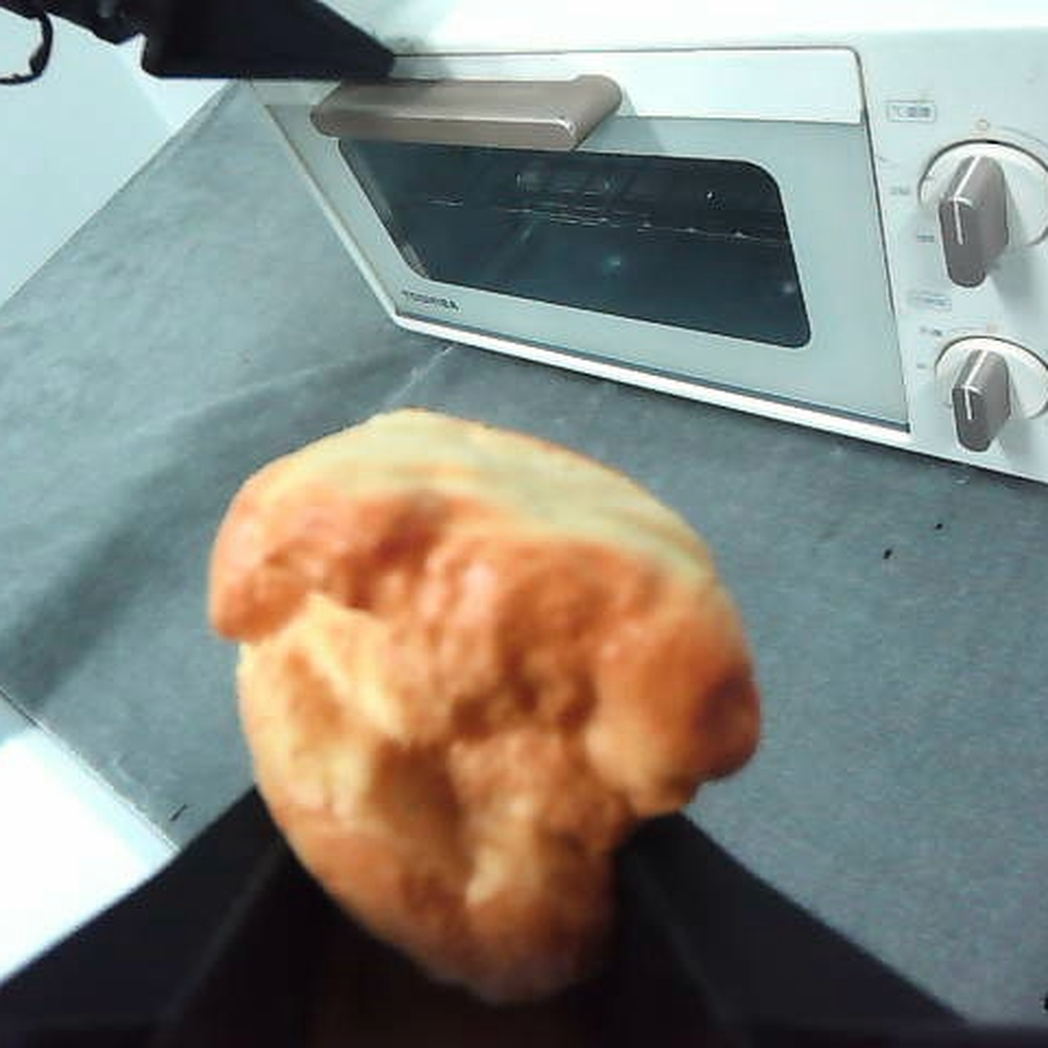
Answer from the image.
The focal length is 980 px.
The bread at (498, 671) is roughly 4.6 cm across.
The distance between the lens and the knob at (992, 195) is 26.1 cm.
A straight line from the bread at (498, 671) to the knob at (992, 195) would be 25.0 cm long.
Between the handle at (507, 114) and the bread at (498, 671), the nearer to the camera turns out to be the bread.
